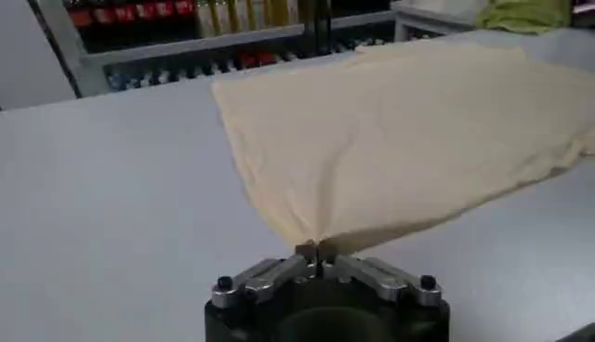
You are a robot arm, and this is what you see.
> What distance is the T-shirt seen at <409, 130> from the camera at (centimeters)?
37.9 centimeters.
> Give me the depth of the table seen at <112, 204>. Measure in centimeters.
30.2 centimeters.
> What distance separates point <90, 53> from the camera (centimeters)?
115.8 centimeters.
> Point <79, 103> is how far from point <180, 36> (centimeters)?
82.3 centimeters.
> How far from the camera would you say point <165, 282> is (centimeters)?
22.4 centimeters.
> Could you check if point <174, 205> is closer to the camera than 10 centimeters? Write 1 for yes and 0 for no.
0
